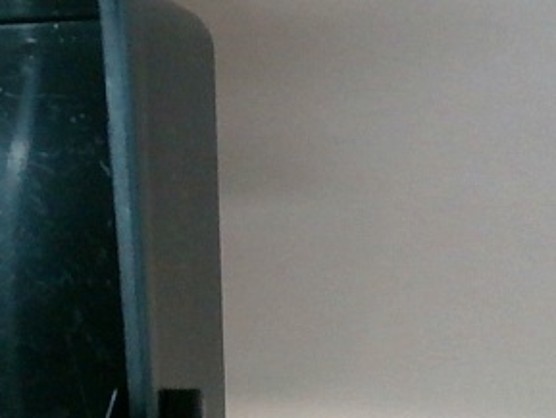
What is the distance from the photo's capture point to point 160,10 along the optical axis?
0.143 metres

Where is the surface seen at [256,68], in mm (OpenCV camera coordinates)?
(-10, -66, 346)

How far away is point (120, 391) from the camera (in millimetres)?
162

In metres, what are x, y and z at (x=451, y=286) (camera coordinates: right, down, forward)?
(0.085, 0.038, 0.383)

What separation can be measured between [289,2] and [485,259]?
0.156 m

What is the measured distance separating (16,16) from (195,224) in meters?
0.083

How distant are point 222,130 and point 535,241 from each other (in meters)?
0.158

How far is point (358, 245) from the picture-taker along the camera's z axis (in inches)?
14.92

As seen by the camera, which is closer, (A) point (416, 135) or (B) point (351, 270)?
(A) point (416, 135)

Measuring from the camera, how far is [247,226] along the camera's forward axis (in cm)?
38.1

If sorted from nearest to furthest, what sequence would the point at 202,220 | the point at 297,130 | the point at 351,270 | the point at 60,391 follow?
the point at 202,220, the point at 60,391, the point at 297,130, the point at 351,270

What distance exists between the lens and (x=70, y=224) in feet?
0.716

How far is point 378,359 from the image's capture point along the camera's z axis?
40.7 centimetres

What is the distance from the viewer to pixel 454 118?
1.132ft

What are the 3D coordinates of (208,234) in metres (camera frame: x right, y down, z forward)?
(-0.018, 0.006, 0.188)

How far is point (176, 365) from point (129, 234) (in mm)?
37

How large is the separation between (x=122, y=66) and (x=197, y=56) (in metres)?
0.056

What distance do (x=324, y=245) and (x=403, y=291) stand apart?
0.047m

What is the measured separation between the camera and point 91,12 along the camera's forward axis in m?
0.194

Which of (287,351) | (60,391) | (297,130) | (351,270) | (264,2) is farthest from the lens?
(287,351)

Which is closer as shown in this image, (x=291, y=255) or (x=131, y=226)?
(x=131, y=226)

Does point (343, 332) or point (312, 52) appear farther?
point (343, 332)

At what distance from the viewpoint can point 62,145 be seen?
211 mm
